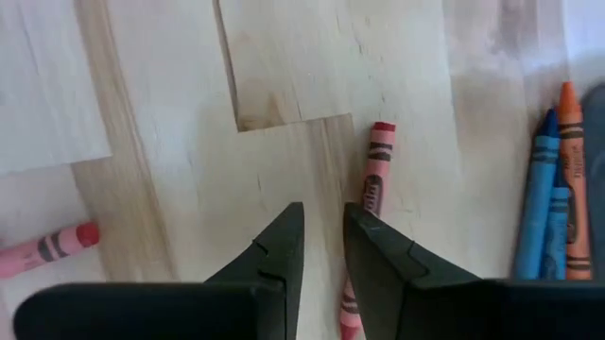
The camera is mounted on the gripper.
Someone behind the camera has a finger on the red crayon at pixel (28, 255). Should I tell them to slide it right or left to reach the blue crayon at pixel (544, 152)? -> right
Should a stitched panorama frame go on the right or left edge to reveal more space on the red crayon at pixel (28, 255)'s side of the gripper? -> left
If this photo were flipped vertically, which side would the blue crayon at pixel (544, 152) be on, right or left? -> right
